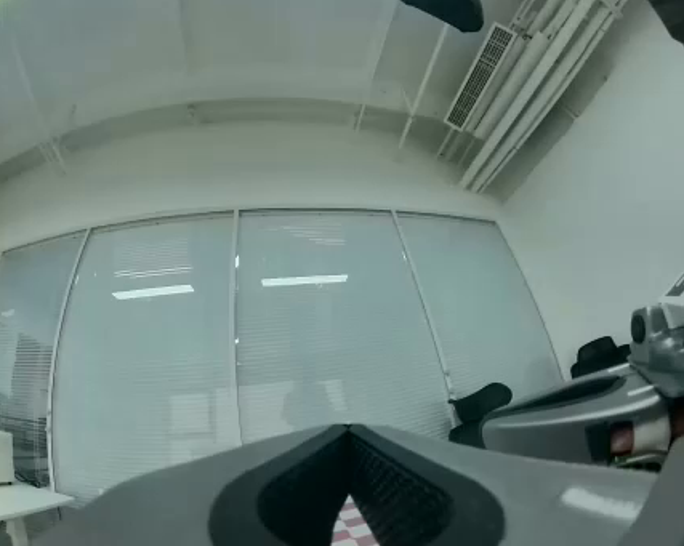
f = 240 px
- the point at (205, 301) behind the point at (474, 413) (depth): 0.17 m
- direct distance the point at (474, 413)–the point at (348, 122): 2.46 m
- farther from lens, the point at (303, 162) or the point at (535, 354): The point at (303, 162)
